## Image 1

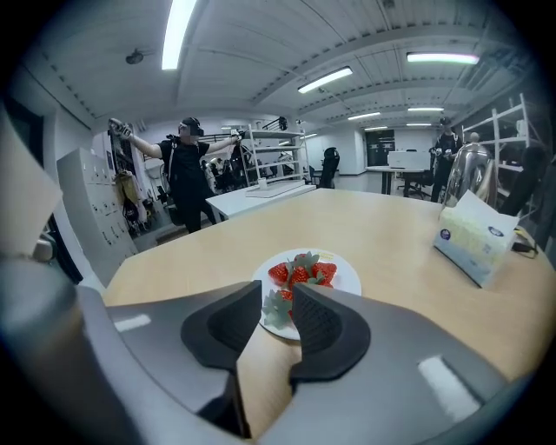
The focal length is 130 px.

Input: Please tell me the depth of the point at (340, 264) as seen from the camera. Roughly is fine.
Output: Roughly 18cm from the viewpoint.
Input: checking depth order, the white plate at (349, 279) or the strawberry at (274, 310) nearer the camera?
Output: It's the strawberry.
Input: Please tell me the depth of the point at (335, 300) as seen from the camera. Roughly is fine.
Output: It's 7cm away.
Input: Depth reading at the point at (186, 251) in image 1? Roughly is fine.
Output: The point at (186, 251) in image 1 sits about 31cm away.
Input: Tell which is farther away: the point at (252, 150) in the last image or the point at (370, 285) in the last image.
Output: the point at (252, 150) in the last image
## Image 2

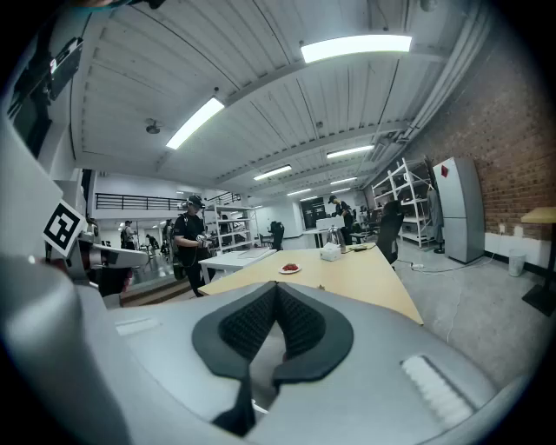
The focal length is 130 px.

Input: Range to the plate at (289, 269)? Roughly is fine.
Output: Looks like 80cm.
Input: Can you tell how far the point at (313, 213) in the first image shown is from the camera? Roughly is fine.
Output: Approximately 41cm.
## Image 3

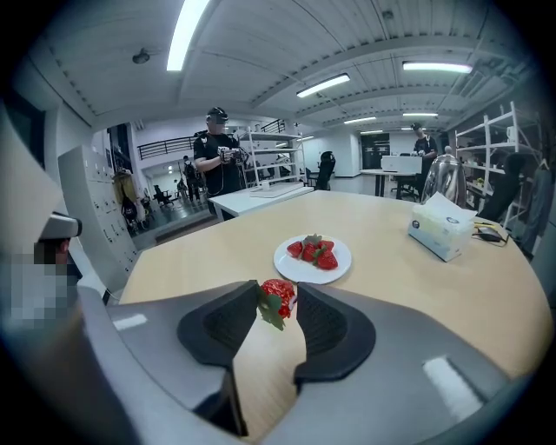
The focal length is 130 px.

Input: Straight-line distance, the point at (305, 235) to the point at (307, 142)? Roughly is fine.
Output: Best guess: 596cm.
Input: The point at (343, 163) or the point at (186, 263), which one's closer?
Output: The point at (186, 263) is closer.
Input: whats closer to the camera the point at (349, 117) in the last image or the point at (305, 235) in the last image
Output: The point at (305, 235) in the last image is closest.
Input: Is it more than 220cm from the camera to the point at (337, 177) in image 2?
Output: Yes
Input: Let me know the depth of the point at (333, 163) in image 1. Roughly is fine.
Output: The camera is 183cm from the point at (333, 163) in image 1.
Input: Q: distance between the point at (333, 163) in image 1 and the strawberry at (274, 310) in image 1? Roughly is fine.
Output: 211cm
